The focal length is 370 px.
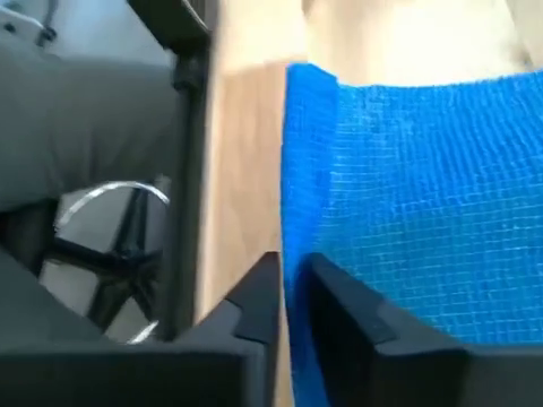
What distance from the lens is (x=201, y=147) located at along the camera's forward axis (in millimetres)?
184

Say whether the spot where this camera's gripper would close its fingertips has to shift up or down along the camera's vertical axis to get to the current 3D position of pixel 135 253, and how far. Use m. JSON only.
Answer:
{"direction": "down", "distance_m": 0.123}

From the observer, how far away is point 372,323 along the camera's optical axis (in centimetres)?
6.5

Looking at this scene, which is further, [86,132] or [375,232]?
[86,132]

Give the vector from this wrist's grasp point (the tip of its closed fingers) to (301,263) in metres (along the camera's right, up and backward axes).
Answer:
(0.002, 0.000, -0.001)

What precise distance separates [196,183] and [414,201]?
9.9 cm

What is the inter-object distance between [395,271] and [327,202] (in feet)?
0.106

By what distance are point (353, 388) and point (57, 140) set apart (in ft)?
1.508

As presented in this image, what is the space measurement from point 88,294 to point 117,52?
3.532 feet

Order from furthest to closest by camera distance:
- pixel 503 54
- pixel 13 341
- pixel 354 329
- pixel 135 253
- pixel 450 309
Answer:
pixel 135 253 > pixel 13 341 > pixel 503 54 > pixel 450 309 > pixel 354 329

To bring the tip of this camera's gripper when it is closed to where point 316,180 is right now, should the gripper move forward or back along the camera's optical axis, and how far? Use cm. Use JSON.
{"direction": "forward", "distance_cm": 1.9}

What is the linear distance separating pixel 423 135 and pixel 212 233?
0.096 m

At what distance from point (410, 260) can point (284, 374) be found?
6.0cm

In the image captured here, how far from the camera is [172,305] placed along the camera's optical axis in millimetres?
154

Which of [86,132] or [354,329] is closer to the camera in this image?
[354,329]

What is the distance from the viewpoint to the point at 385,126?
14.0 centimetres

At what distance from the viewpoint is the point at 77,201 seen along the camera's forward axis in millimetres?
1183

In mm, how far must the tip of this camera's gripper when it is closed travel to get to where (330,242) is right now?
21

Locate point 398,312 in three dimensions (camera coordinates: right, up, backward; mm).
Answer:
(24, -21, -70)

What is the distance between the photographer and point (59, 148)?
0.428 m

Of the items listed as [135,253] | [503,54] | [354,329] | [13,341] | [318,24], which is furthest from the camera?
[135,253]

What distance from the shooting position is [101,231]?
1120 mm

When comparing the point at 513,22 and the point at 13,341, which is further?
the point at 13,341

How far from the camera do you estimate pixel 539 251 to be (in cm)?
11.7

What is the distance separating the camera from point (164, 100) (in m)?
0.441

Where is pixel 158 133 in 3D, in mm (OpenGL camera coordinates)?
(-140, 87, -450)

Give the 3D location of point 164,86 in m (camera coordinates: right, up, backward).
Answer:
(-0.132, 0.144, -0.445)
